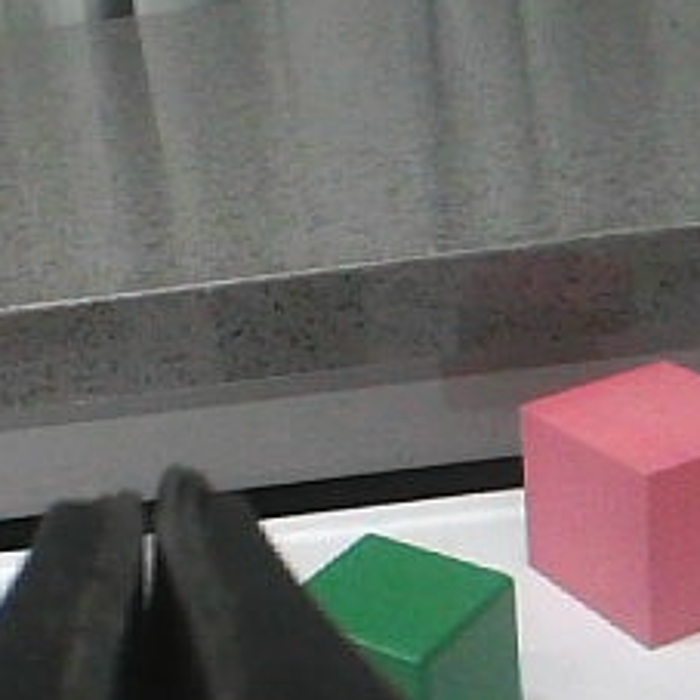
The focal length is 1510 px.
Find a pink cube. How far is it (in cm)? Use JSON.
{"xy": [667, 476], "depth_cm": 44.7}
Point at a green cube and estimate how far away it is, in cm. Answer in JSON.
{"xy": [433, 621], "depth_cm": 40.5}
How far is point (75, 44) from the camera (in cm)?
104.8
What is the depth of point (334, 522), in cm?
55.8
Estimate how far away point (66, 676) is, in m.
0.089
